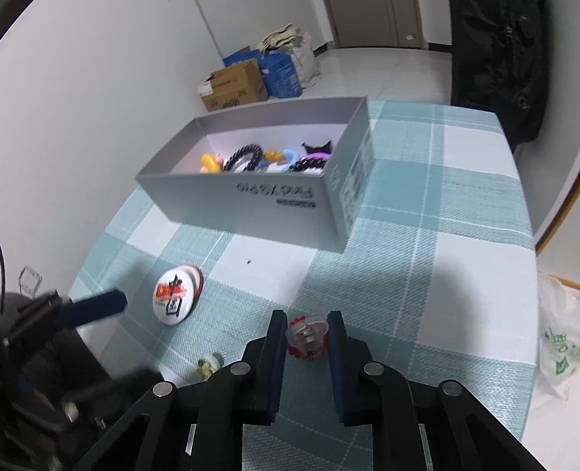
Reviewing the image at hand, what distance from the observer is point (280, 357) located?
3.33 inches

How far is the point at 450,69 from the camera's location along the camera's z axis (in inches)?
49.34

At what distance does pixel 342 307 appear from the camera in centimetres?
13.7

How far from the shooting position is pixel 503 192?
14.3cm

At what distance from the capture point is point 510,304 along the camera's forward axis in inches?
3.96

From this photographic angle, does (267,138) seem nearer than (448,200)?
No

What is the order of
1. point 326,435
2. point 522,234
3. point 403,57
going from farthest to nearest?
point 403,57 → point 522,234 → point 326,435

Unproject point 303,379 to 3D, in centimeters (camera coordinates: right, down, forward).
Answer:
(0.6, 7.3, 11.8)

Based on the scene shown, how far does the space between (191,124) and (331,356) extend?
0.831 feet

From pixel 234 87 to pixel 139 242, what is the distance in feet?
3.286

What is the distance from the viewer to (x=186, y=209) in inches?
7.94

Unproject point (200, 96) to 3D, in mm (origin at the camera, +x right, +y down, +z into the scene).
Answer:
(-453, -690, 1097)

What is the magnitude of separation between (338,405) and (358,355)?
0.074 feet

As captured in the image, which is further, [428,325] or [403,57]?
[403,57]

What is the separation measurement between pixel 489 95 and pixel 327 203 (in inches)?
15.63

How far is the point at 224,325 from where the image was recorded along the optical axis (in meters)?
0.152

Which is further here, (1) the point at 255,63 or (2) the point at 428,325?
(1) the point at 255,63

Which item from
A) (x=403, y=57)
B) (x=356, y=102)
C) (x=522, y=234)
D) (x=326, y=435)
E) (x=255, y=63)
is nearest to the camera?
(x=326, y=435)

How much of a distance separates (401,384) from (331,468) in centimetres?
6.9

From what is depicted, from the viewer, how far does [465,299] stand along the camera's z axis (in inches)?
4.49

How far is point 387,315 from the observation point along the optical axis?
0.125m

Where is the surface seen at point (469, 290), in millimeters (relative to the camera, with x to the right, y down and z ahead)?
(99, 30, 116)

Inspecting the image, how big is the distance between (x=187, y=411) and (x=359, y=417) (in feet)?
0.171
